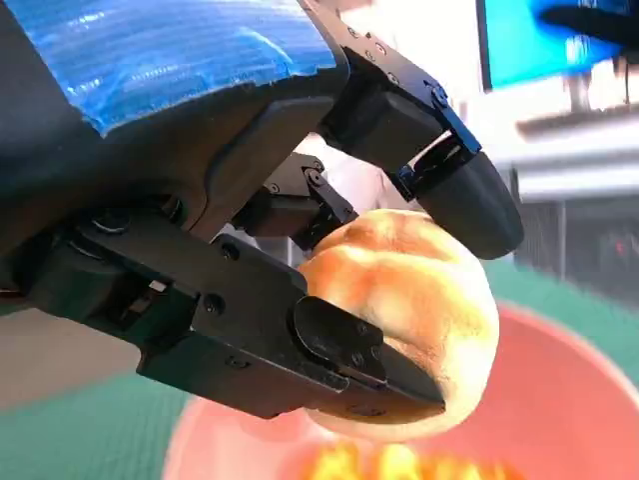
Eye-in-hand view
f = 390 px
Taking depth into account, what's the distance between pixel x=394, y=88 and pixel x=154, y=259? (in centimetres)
7.0 cm
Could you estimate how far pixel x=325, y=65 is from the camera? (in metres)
0.070 m
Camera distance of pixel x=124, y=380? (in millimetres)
398 mm
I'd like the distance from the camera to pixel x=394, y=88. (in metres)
0.097 m
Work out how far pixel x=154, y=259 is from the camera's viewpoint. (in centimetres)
6.3 cm
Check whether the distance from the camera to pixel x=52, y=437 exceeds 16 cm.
yep
